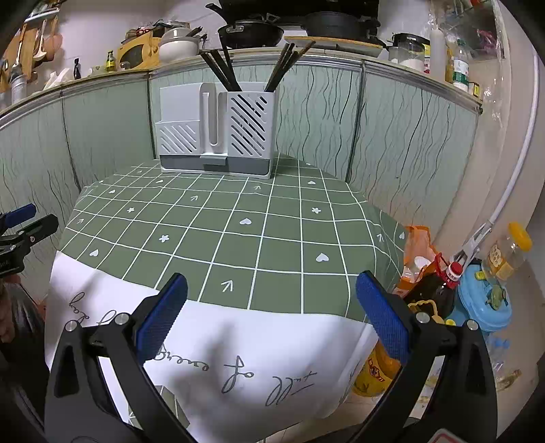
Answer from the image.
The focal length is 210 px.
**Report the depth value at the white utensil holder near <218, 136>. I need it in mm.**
360 millimeters

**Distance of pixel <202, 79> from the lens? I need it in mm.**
647 millimeters

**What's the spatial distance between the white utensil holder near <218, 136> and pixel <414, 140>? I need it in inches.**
22.9 inches

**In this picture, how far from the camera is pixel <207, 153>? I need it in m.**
0.383 meters

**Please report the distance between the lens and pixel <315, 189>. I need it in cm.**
37.5 centimeters

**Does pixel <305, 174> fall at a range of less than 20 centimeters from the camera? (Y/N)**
N

